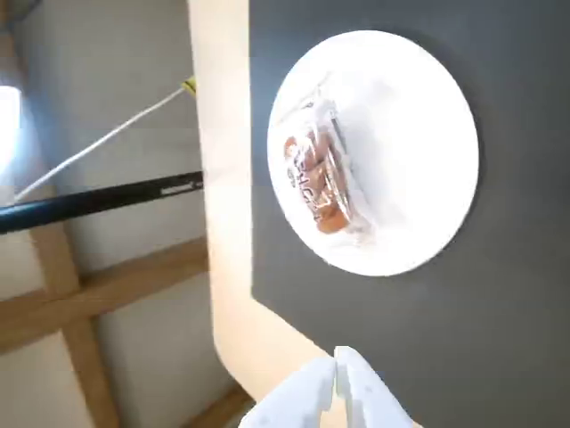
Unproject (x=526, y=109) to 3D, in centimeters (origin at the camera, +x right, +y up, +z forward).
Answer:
(11.2, 5.5, 23.9)

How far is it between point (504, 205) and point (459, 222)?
0.033 meters

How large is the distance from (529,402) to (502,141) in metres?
0.183

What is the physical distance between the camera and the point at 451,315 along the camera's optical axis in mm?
319

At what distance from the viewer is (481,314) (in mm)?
301

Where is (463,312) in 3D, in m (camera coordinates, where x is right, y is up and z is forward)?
(0.096, -0.068, 0.310)

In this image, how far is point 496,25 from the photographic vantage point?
9.20 inches

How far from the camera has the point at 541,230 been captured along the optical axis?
25.4cm

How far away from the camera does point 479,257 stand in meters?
0.290

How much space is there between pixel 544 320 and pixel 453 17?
0.190 metres

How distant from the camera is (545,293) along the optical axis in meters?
0.262

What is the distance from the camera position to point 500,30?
233mm

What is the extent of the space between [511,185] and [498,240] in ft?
0.120

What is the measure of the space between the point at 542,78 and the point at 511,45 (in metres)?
0.025

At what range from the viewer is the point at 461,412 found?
0.335 meters

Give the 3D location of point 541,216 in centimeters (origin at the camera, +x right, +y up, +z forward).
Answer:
(12.5, -0.3, 25.1)

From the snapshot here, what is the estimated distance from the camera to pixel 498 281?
0.285 meters

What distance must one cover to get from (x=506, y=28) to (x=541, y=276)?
0.477 feet
